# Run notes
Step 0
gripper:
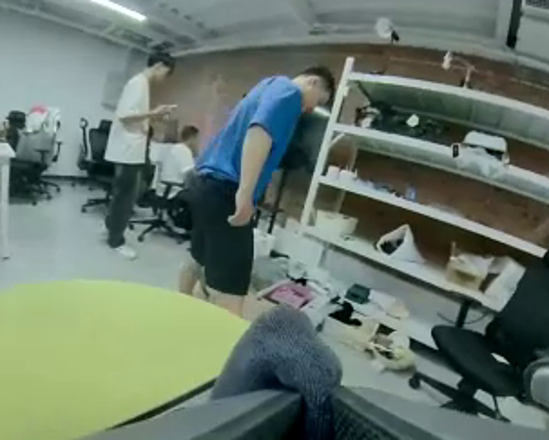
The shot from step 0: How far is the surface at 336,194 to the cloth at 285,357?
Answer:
About 2.86 m
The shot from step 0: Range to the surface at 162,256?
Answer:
About 2.61 m
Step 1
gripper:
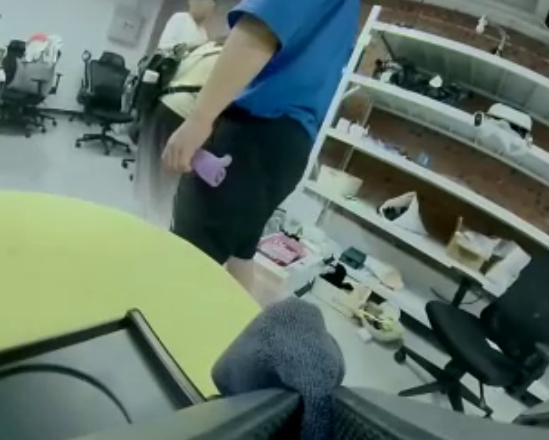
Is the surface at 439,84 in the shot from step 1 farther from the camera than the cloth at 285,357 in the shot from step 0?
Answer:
Yes
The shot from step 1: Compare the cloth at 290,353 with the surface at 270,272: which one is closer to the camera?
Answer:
The cloth at 290,353
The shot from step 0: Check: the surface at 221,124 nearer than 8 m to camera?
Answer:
Yes
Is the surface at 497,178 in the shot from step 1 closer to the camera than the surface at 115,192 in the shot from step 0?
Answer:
Yes
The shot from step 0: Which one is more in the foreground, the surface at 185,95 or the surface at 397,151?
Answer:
The surface at 397,151
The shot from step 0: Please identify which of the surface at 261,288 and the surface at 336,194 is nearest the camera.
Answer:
The surface at 261,288
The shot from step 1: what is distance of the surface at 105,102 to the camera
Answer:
About 3.34 m
